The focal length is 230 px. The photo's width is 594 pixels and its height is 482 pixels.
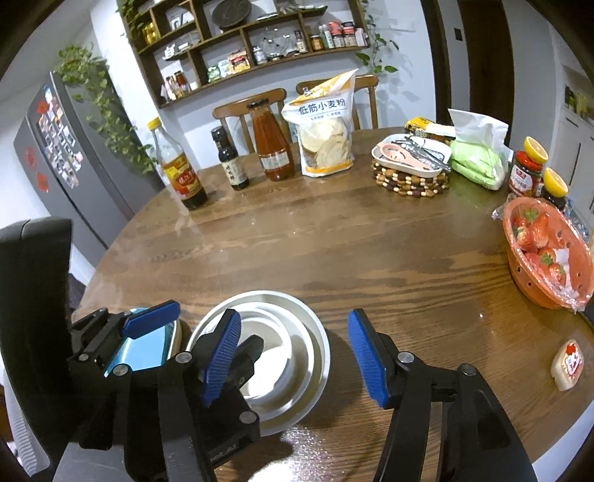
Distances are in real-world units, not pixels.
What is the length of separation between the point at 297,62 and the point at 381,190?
1.157 meters

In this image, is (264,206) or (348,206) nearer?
(348,206)

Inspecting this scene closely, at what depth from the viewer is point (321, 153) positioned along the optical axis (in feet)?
1.363

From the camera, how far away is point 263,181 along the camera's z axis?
50.9 centimetres

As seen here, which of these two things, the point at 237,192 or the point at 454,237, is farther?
the point at 237,192

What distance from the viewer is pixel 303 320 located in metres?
0.197

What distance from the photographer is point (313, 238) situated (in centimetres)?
34.3

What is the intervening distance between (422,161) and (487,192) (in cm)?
15.2

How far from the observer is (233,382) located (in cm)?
9.7

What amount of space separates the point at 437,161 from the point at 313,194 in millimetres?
244

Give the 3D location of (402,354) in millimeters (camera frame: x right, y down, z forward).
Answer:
(43, 40, 78)

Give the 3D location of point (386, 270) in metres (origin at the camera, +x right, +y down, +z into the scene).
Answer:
(0.116, 0.021, 0.272)

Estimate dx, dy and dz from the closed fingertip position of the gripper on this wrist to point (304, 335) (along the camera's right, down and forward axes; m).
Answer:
(0.007, 0.033, 0.057)

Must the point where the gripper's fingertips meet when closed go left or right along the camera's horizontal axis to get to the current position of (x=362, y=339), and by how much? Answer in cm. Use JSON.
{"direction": "right", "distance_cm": 3.0}

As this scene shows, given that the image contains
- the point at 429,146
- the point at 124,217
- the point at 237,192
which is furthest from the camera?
the point at 124,217

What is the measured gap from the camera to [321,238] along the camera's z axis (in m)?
0.338

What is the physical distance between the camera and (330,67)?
99.5 centimetres

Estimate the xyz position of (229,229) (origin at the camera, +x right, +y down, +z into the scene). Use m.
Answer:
(-0.122, -0.045, 0.413)

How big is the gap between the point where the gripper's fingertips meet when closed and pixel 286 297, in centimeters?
8.5

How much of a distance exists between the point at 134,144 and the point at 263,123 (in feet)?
4.069

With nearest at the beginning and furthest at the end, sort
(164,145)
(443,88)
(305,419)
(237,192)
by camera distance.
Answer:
(305,419) < (164,145) < (237,192) < (443,88)

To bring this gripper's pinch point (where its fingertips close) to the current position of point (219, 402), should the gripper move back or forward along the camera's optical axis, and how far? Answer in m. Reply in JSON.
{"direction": "back", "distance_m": 0.049}

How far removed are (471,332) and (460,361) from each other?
0.123ft

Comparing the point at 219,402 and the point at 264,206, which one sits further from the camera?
the point at 264,206

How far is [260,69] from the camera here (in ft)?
3.304

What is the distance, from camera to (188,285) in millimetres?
341
